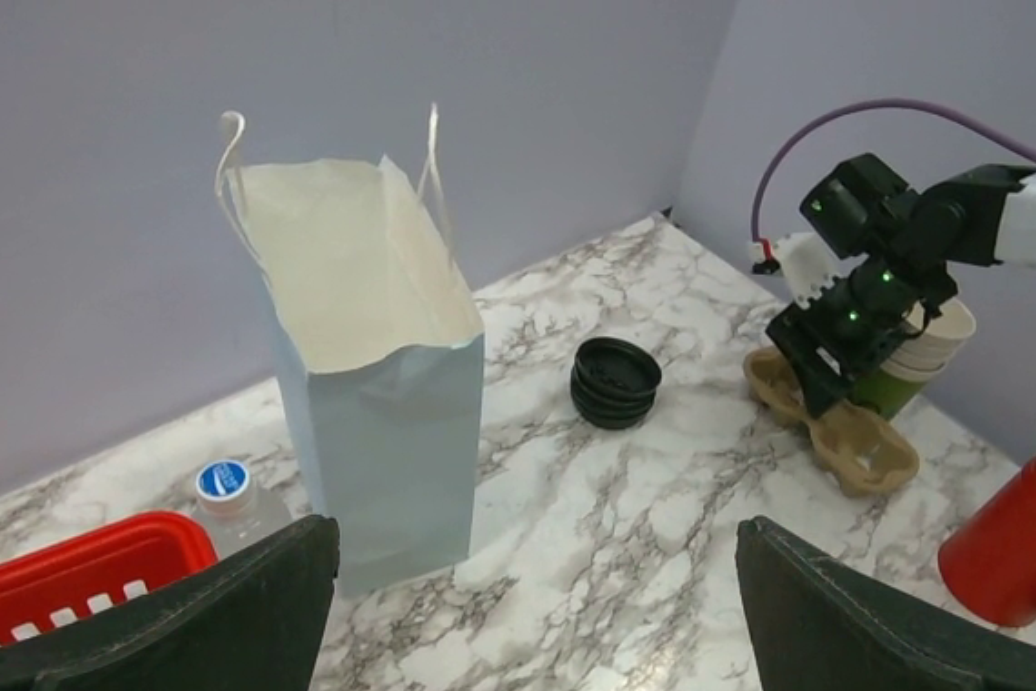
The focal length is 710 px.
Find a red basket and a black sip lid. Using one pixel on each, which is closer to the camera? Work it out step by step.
Red basket: at (84, 575), depth ≈ 33.7 cm
Black sip lid: at (615, 371), depth ≈ 76.1 cm
Depths: 33.7 < 76.1
Closer to the camera: red basket
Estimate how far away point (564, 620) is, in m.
0.61
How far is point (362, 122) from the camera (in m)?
0.62
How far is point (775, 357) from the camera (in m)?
0.81
